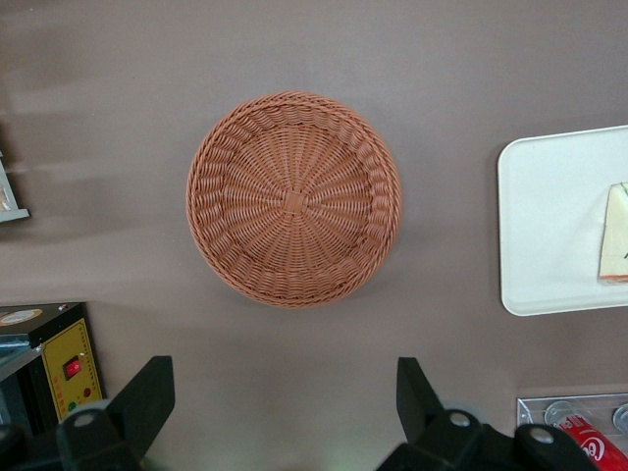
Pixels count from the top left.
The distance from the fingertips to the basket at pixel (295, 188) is 40.9 centimetres.
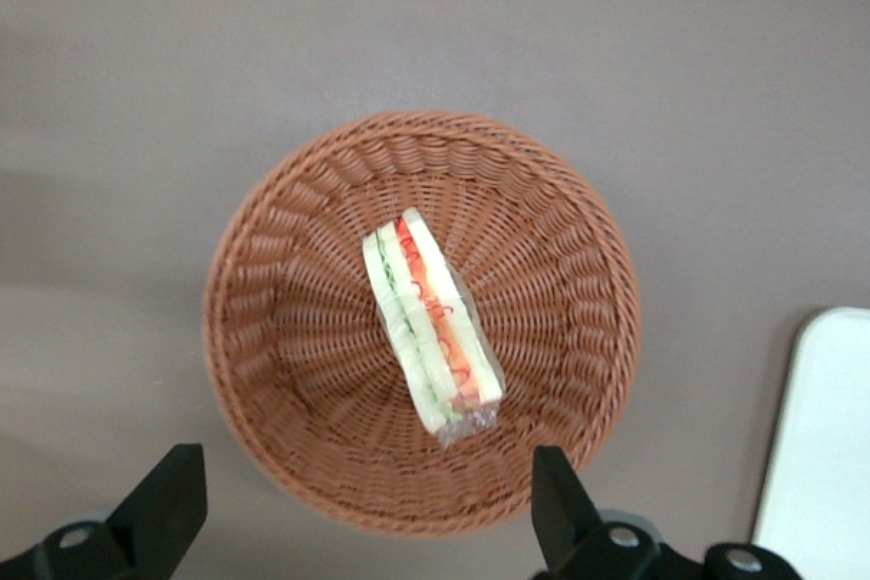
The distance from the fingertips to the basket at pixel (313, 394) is 26.8 centimetres.
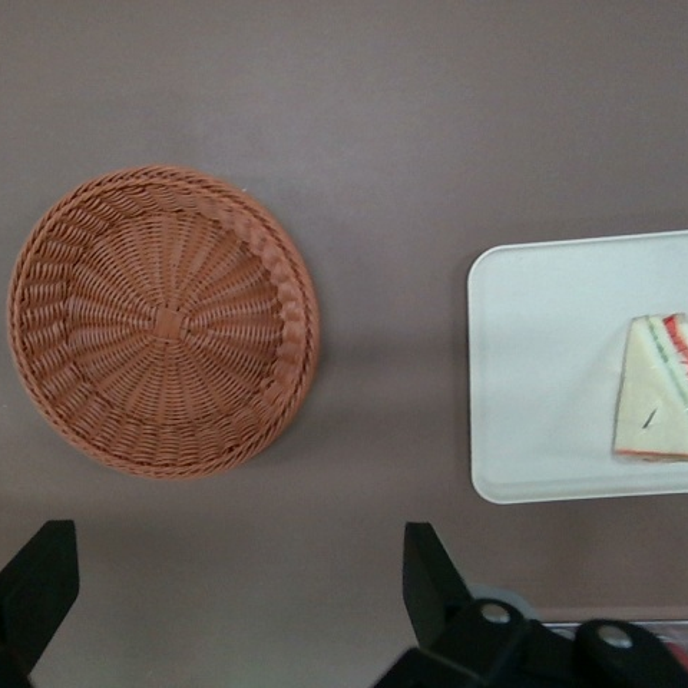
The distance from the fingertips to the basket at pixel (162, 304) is 41.2 centimetres.
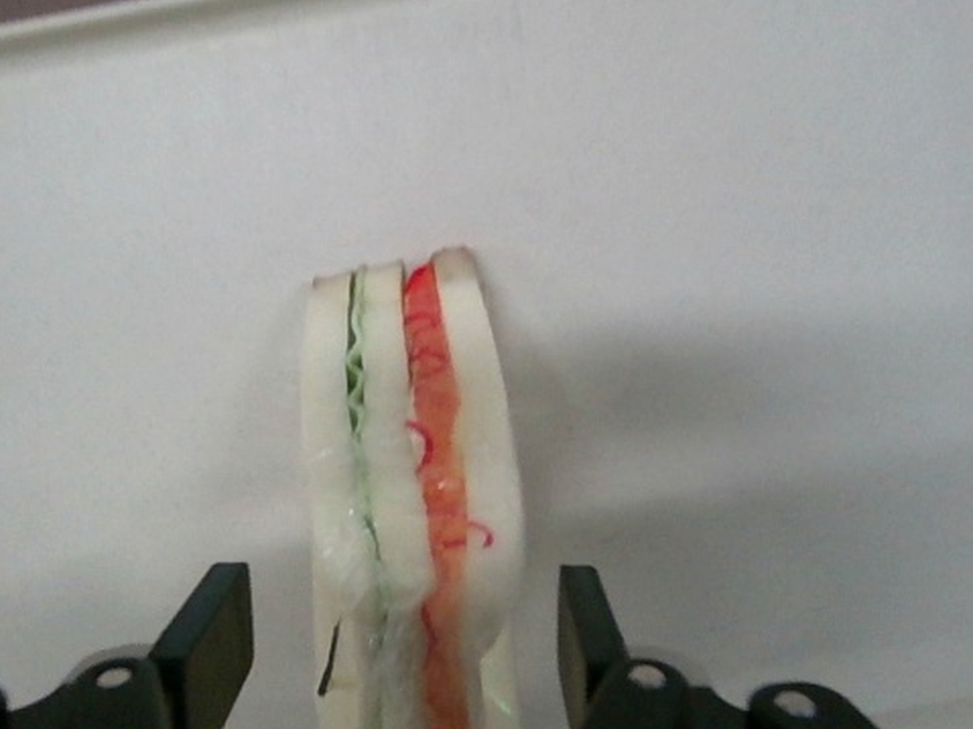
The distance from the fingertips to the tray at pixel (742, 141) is 15.6 centimetres.
